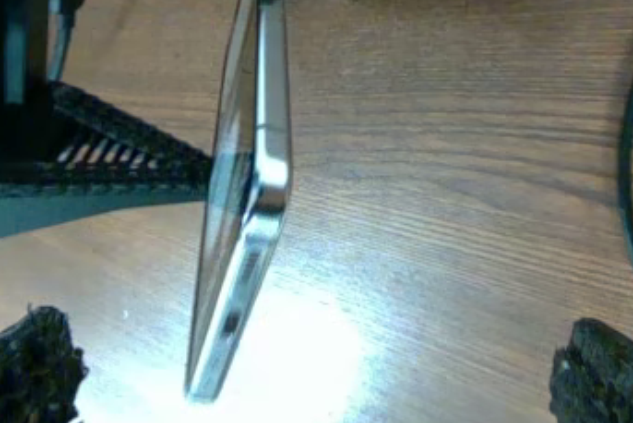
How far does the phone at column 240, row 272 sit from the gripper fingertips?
~0.8 inches.

